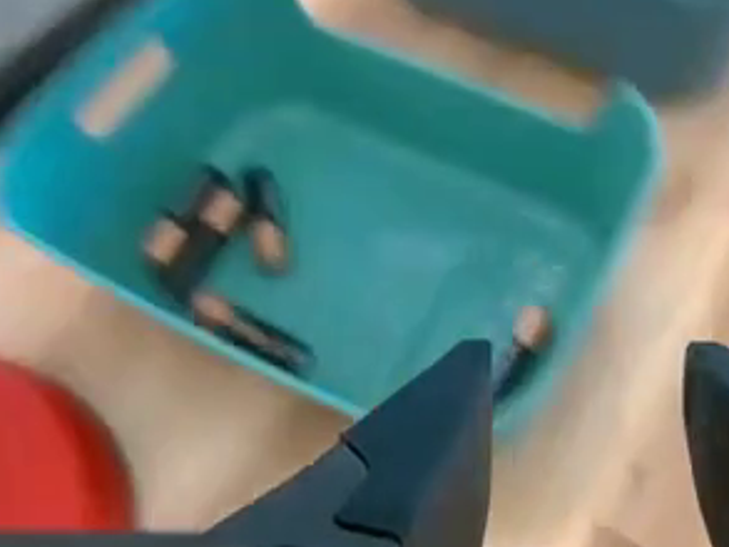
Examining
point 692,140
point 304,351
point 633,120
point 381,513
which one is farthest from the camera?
point 692,140

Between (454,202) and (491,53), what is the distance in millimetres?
93

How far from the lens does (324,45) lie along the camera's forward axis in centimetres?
34.9

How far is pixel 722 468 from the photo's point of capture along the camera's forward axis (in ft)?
0.28

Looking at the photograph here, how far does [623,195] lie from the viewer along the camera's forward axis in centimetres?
28.5

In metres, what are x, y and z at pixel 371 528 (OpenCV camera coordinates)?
(0.001, 0.019, 0.062)

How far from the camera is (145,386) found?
33.4cm

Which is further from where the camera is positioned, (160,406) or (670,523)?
(160,406)

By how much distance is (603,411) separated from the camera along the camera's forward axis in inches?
11.63

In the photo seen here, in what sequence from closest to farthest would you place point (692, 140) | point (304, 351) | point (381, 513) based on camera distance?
1. point (381, 513)
2. point (304, 351)
3. point (692, 140)

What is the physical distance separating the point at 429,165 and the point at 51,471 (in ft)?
0.61

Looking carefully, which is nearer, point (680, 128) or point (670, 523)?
point (670, 523)

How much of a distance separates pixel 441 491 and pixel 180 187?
12.29 inches

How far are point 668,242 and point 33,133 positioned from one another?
0.803ft

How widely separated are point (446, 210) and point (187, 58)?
0.12 m

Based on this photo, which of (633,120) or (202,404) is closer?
(633,120)

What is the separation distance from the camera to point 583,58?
35.9 centimetres

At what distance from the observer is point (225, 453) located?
31.5cm

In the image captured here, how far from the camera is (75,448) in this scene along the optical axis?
298mm

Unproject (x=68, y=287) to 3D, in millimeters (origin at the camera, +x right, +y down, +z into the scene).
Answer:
(-120, 5, 363)

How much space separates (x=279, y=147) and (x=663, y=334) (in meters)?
0.19

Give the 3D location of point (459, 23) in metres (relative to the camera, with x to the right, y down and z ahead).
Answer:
(0.048, -0.125, 0.398)

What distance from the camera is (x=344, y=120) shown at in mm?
373
